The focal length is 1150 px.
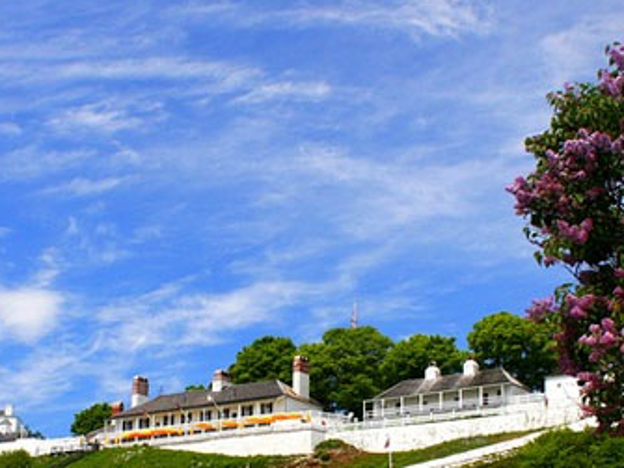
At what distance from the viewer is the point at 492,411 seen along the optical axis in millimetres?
78392

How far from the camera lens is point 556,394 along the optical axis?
73808 millimetres

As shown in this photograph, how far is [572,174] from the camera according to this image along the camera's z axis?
8027 mm

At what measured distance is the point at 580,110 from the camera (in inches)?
320

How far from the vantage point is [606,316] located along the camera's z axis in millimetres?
7919

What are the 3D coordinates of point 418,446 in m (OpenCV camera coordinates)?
(7.28, 14.60, 78.39)

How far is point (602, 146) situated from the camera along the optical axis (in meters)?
7.88

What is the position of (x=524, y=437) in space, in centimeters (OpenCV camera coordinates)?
(1232, 1180, 6638)

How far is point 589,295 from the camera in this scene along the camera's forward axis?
313 inches

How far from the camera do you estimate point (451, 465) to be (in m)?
62.0

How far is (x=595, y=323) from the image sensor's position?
783 cm

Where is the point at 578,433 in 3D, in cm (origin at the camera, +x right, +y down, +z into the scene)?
(1332, 999, 5729)
